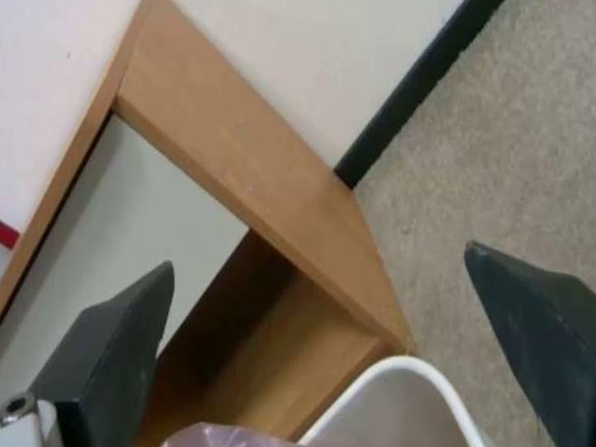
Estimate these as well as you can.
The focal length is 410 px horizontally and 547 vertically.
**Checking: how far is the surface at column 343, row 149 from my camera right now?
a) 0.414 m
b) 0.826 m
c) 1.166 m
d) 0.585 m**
b) 0.826 m

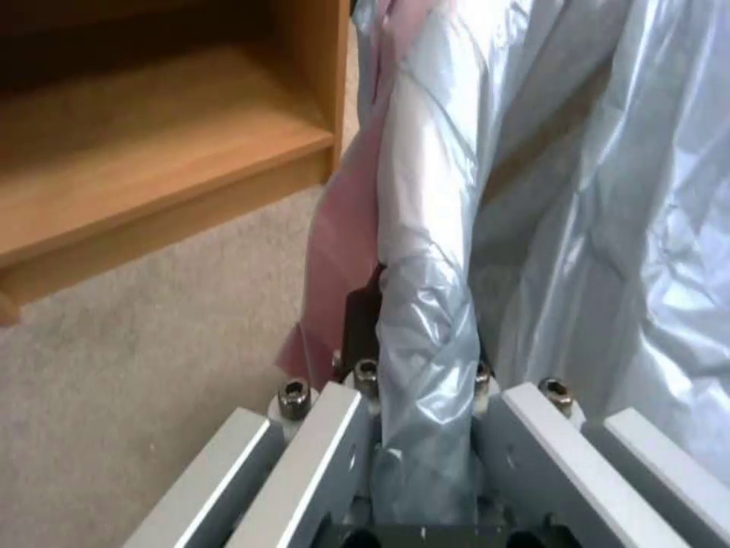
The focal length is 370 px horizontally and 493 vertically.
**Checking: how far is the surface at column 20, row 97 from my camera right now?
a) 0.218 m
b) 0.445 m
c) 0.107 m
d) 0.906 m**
b) 0.445 m

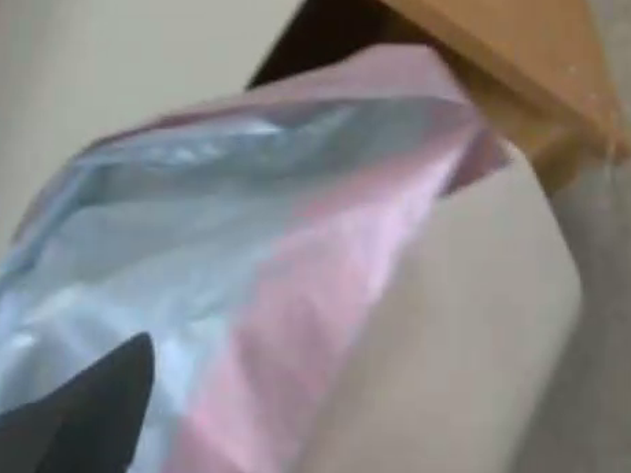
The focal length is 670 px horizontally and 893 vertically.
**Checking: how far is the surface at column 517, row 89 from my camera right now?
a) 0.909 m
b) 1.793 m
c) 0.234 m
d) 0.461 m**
d) 0.461 m

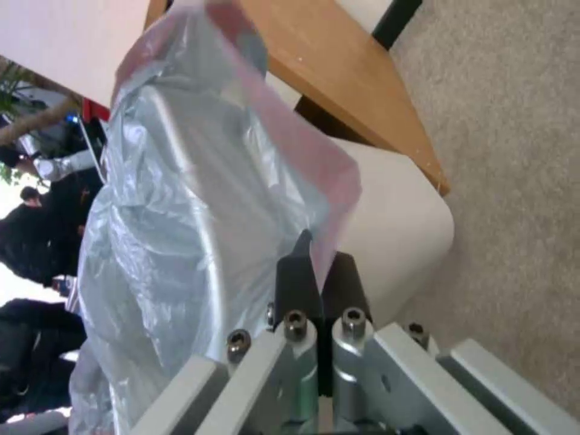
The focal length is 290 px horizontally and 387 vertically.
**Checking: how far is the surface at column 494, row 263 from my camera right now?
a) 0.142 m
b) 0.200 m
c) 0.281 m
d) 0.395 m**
d) 0.395 m

